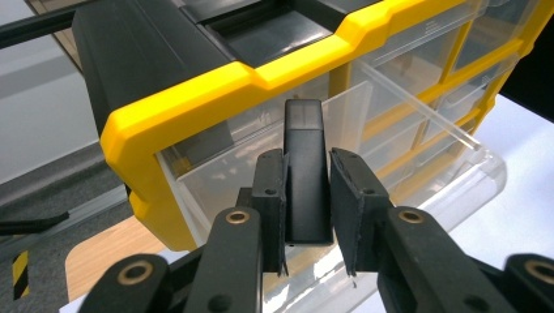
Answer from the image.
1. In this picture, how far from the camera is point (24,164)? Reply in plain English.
In camera coordinates, point (24,164) has a depth of 123.6 cm.
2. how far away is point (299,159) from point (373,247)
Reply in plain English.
Straight-line distance, point (373,247) to point (299,159): 3.5 cm.
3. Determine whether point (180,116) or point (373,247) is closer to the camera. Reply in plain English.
Out of point (180,116) and point (373,247), closest to the camera is point (373,247).
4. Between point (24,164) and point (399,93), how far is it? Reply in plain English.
The actual distance between point (399,93) and point (24,164) is close to 160.7 cm.
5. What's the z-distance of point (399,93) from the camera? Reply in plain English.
Relative to the camera, point (399,93) sits at a depth of 14.2 cm.
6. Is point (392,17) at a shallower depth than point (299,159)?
no
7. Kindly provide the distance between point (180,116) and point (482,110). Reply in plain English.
As the crow flies, point (180,116) to point (482,110) is 39.4 cm.
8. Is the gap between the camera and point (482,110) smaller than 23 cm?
no
